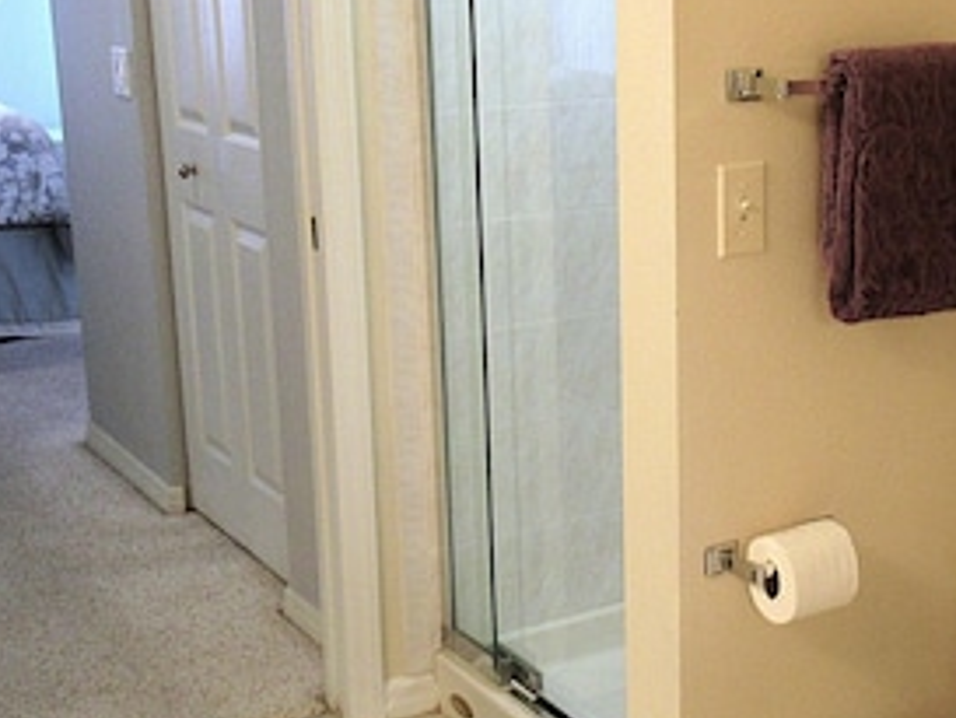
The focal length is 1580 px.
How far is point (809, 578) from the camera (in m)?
2.090
